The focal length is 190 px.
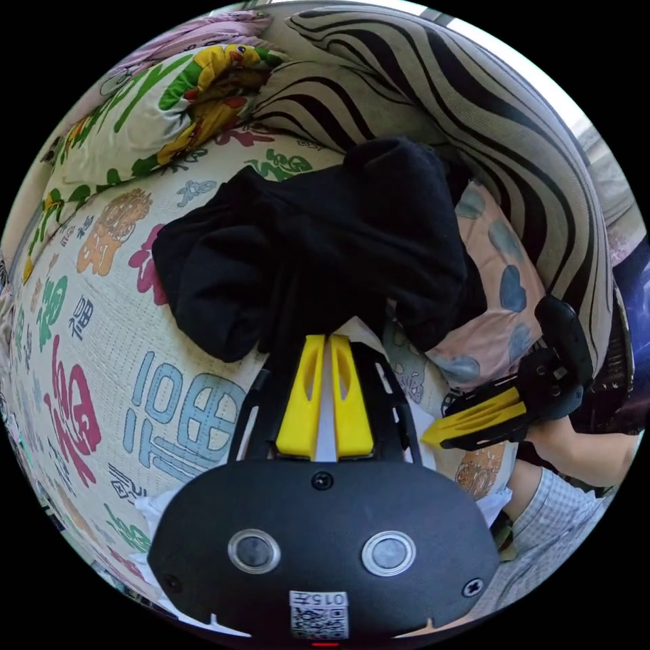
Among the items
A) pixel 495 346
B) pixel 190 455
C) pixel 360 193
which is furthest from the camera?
pixel 495 346

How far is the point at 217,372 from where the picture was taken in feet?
0.546

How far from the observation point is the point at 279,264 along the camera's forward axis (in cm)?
15.5

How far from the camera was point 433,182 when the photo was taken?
0.083 meters

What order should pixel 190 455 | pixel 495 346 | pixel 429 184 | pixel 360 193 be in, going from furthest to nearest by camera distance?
pixel 495 346, pixel 190 455, pixel 360 193, pixel 429 184

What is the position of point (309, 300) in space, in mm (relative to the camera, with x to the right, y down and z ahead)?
(-16, -26, 153)

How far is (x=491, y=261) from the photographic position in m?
0.152

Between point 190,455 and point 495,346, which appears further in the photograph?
point 495,346

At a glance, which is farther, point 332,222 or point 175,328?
point 175,328

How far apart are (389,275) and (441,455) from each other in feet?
0.856

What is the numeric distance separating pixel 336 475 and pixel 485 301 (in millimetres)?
210

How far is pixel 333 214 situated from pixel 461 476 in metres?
0.388

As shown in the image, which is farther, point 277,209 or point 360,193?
point 277,209

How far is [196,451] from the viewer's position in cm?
14.0

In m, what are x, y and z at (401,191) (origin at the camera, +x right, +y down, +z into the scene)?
(0.043, -0.084, 0.091)

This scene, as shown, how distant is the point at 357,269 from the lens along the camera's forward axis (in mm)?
117

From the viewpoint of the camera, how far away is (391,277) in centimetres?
10.7

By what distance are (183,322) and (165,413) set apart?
10.0 cm

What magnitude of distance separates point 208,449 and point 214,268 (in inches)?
6.83

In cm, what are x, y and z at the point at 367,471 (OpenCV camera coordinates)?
(1.2, 4.2, 4.8)

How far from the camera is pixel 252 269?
16.1cm

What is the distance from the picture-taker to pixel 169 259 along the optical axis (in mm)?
149

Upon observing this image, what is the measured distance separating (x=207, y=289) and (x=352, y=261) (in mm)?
116
